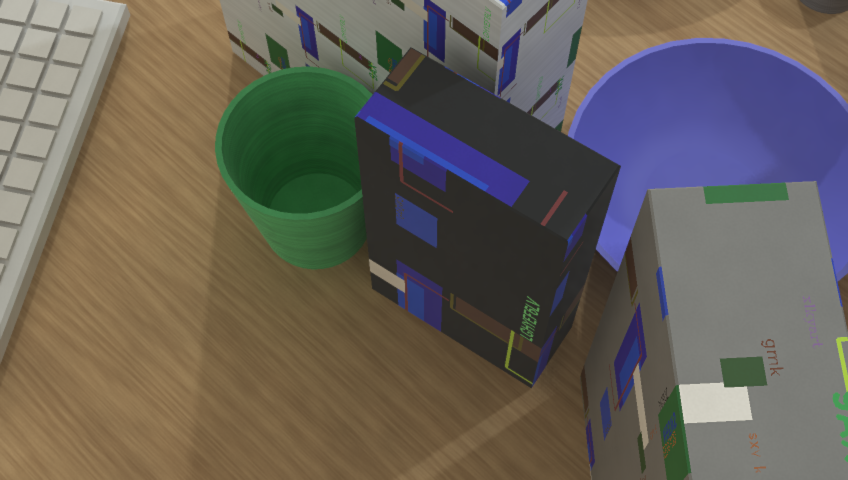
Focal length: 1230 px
What is the distance between the cup located at x=297, y=163 and the box located at x=478, y=213, measured point to point in centimetres? Format: JSON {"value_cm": 19}
Looking from the camera, how much further away is the cup located at x=297, y=163 than pixel x=559, y=211 in centimetres? Format: JSON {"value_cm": 18}
Which is closer to the camera if you compare pixel x=249, y=73 and pixel x=815, y=186? Format: JSON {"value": "pixel x=815, y=186"}
What depth would a depth sensor at the camera report for the box located at x=478, y=213 in centimetres? Format: JSON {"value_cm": 46}
Using depth, how far is pixel x=249, y=73 from pixel x=132, y=450 in centimetres? Format: JSON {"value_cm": 21}
depth from camera for pixel x=360, y=301
(Unit: centimetres) Format: JSON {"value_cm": 61}
Work out how far pixel x=360, y=228 is from the camera's viewpoint. (Unit: centimetres) Format: JSON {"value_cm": 59}
Compute the depth of pixel x=517, y=259 in camera coordinates. (Unit: centimetres) Format: JSON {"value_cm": 48}
